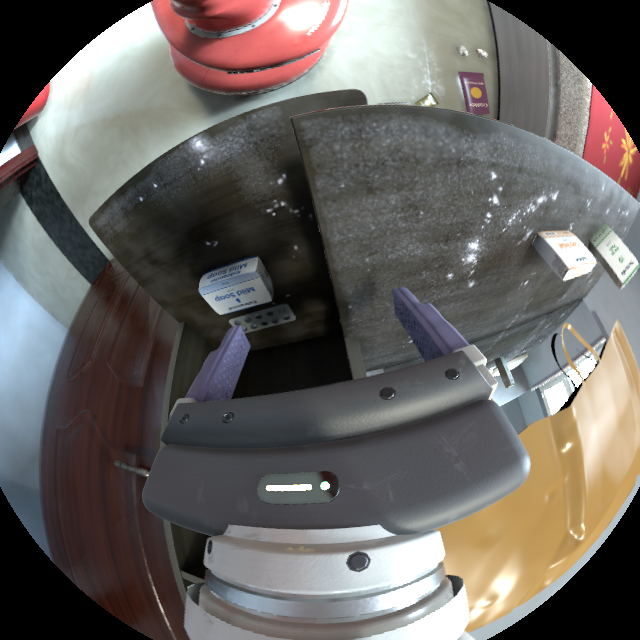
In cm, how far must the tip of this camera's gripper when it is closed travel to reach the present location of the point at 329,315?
24.5

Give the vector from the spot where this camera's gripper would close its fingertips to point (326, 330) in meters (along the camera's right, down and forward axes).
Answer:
(0.015, 0.022, 0.285)

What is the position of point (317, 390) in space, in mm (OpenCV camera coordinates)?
(-1, 22, 65)

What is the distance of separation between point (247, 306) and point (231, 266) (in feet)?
0.20

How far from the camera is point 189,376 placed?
1.082 ft

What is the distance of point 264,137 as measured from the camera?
151 mm

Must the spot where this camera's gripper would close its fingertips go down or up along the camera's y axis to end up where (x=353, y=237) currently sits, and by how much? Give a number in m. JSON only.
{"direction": "up", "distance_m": 0.061}

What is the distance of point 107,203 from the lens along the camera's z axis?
0.480ft

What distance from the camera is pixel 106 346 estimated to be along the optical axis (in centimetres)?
45.7

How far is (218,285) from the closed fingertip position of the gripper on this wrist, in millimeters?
170

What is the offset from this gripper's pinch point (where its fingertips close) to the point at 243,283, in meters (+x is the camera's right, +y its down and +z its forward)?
(-0.094, -0.046, 0.108)

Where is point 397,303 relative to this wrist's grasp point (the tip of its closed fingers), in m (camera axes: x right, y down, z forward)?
(0.053, -0.010, -0.016)

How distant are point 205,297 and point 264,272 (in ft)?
0.29

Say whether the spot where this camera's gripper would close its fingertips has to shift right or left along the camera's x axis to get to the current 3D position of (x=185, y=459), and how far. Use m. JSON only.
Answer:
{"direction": "left", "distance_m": 0.038}

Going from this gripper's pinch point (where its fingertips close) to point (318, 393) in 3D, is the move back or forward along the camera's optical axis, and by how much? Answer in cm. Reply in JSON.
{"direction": "back", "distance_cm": 8.9}

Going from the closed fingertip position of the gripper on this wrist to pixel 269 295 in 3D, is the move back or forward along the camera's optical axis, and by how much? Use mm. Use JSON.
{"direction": "forward", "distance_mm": 134}

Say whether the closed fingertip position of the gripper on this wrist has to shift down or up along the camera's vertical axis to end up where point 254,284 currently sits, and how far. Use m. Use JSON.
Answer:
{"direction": "up", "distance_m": 0.045}

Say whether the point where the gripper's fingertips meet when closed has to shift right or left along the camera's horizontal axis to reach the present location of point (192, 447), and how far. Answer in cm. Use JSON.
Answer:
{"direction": "left", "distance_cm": 3.9}

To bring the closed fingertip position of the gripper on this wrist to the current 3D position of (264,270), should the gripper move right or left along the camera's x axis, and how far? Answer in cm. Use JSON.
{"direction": "left", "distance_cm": 7.3}

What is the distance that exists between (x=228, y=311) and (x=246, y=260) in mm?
83
